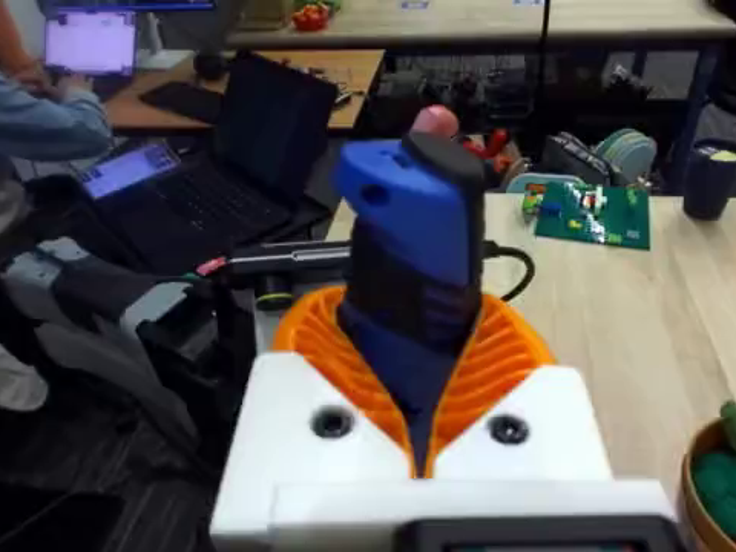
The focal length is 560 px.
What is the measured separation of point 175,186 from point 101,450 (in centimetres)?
109.7

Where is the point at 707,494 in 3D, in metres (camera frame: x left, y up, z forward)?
(-0.254, -0.164, 0.405)

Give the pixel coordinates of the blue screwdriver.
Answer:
(411, 262)

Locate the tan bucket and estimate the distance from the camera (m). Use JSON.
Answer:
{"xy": [701, 459], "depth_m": 0.429}

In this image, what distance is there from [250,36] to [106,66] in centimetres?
60.7

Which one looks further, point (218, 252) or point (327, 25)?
point (327, 25)

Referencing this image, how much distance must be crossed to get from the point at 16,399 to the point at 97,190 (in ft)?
2.22

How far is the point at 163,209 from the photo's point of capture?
98.2 cm

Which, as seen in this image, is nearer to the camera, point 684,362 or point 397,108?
point 684,362

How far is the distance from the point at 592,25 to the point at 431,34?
575mm

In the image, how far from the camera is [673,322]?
656 mm

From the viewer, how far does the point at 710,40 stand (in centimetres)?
186.4

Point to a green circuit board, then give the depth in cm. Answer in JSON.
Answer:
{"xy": [586, 213], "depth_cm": 86.0}

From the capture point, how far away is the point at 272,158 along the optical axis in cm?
97.0

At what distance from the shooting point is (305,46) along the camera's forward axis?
7.025 ft

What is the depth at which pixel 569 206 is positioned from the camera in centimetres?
88.0

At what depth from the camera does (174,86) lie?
178.7 cm

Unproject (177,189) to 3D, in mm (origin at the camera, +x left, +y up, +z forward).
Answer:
(340, 156, 1029)

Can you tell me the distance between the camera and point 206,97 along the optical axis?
170.3cm
